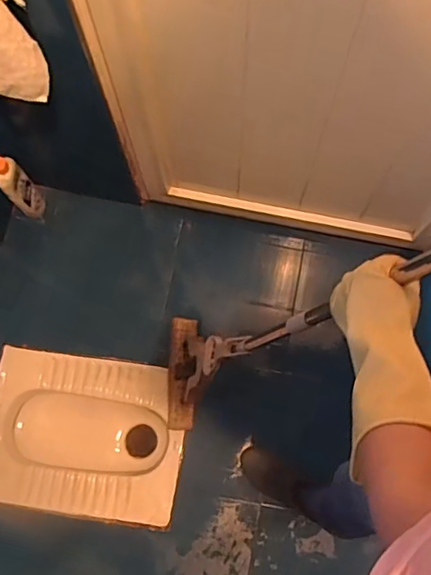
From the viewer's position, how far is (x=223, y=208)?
4.523 feet

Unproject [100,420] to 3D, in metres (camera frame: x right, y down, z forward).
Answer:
(-0.301, 0.359, 1.387)

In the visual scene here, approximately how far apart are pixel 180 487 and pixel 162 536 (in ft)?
0.390

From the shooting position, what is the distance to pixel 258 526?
3.955 feet

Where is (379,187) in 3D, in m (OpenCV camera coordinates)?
(0.366, -0.213, 1.193)

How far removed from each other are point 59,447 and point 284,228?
81.8 centimetres

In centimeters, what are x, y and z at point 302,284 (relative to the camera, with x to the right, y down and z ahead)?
(24.8, -0.1, 149.0)

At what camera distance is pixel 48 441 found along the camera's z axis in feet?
4.438

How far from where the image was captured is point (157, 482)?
125.6 cm

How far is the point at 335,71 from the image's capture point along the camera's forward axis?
0.935 meters

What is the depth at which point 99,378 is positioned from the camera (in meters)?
1.370

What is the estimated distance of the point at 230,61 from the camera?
957 mm

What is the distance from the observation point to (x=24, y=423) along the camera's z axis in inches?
52.69

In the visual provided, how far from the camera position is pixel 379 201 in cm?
123.7

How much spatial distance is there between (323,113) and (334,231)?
15.49 inches
